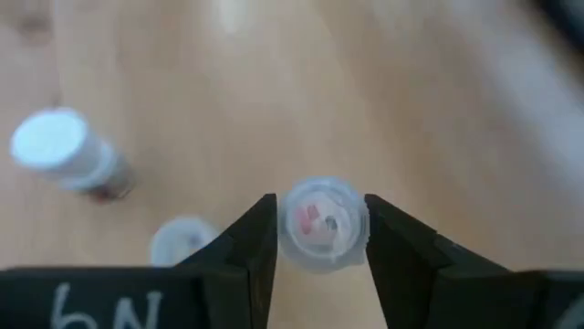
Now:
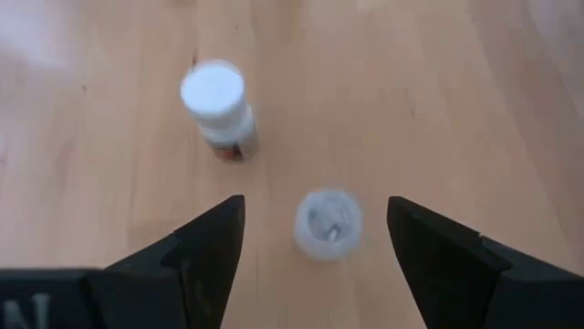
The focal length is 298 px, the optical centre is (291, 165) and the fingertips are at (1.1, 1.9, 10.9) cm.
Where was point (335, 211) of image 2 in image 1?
[180, 240]
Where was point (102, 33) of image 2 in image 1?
out of view
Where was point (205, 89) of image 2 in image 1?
[38, 140]
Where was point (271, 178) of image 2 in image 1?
[149, 212]
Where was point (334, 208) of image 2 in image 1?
[179, 237]
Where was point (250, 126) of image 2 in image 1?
[110, 168]
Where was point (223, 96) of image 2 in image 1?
[58, 145]
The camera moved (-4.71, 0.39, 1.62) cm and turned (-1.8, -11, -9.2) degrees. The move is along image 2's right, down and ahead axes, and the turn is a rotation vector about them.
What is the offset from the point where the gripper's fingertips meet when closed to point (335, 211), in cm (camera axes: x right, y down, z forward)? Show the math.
In image 1: (180, 240)
Lens distortion: small
Without the rotation = (180, 240) rotated by (1.8, 11, 9.2) degrees = (233, 213)
Parallax in x = 233 - 335 = -102 px
Pixels from centre = 233 - 291 = -58 px
Depth = (focal length * move right - pixels from centre * move ahead) / parallax = (298 * (-4.71) - (-58) * 1.62) / (-102) = (-1403.58 - (-93.96)) / (-102) = -1309.62 / (-102) = 12.8 cm
Right of the camera = (x - centre x) * depth / focal length = (335 - 291) * 12.8 / 298 = 1.9 cm
Down from the camera = (y - centre y) * depth / focal length = (211 - 165) * 12.8 / 298 = 2.0 cm
Offset = (right, down, depth) - fingertips = (1.9, 2.0, 12.8) - (1.1, 1.9, 10.9) = (0.8, 0.1, 1.9) cm
Would the fingertips close on that exact spot? no
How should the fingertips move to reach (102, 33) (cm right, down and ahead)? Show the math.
In image 1: out of view, so can't triangulate
Depth by eye: about 25.2 cm
Right of the camera: about -16.2 cm
Down from the camera: about -11.3 cm
Offset = (right, down, depth) - fingertips = (-16.2, -11.3, 25.2) - (1.1, 1.9, 10.9) = (-17.3, -13.2, 14.3) cm
Would the fingertips close on that exact spot? no
